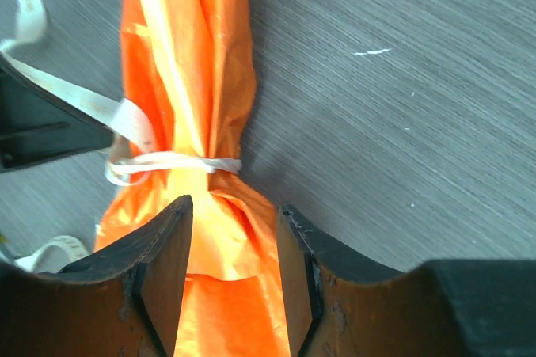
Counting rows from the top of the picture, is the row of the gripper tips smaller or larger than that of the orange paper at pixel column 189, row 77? larger
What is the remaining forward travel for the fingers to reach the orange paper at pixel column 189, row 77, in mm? 98 millimetres
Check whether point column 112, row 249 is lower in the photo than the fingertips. yes
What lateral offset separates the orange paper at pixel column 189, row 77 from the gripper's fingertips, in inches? 1 inch left
